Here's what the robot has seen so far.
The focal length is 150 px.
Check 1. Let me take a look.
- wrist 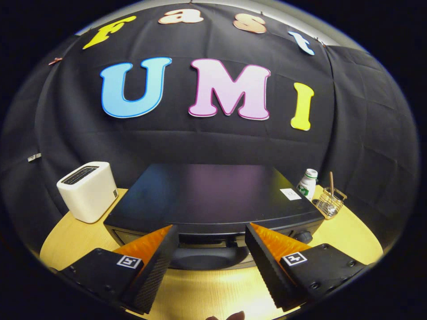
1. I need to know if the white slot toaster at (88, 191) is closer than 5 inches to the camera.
no
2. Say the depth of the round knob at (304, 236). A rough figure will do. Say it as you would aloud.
six inches
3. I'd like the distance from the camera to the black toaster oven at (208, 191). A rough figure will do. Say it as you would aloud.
nine inches
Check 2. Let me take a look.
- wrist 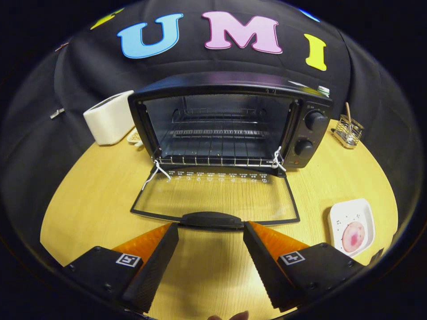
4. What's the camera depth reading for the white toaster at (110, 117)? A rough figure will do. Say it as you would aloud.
fourteen inches
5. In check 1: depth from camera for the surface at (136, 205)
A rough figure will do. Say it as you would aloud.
seven inches
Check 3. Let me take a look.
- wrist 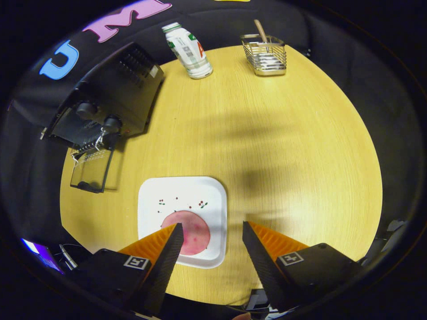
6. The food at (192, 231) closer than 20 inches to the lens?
yes
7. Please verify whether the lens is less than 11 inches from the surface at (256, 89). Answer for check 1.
no
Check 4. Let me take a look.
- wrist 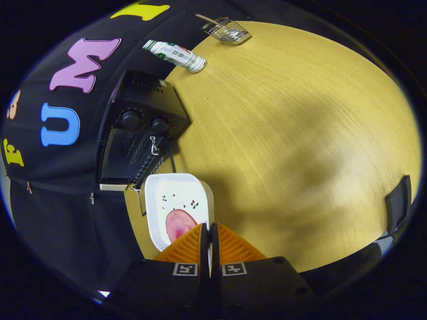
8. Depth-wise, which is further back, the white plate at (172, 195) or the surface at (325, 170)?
the white plate at (172, 195)
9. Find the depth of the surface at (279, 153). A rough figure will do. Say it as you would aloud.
eight inches
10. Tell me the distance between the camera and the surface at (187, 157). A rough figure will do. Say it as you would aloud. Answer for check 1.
twenty-four inches
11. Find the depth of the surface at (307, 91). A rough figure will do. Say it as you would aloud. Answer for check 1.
twenty-four inches
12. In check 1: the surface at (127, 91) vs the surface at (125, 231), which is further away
the surface at (127, 91)
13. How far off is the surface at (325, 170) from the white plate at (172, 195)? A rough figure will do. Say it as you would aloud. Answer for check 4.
nine inches
